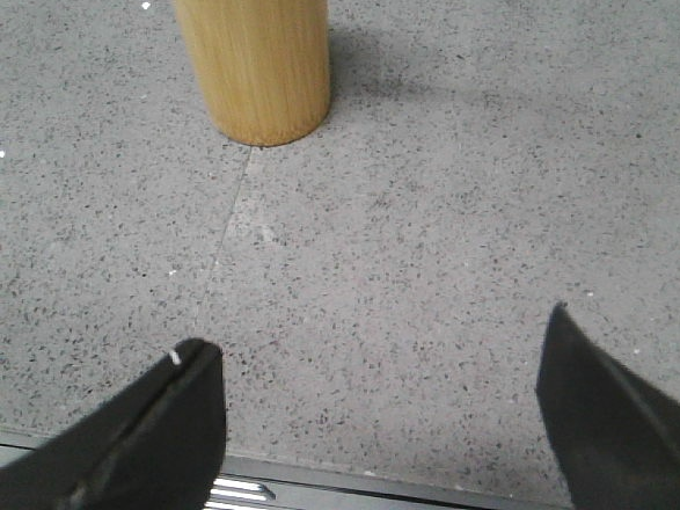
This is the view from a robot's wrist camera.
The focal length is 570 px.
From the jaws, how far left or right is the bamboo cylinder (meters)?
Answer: 0.059 metres left
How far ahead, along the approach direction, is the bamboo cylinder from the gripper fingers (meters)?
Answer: 0.189 metres
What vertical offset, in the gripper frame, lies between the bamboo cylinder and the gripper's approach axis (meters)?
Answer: 0.068 metres up
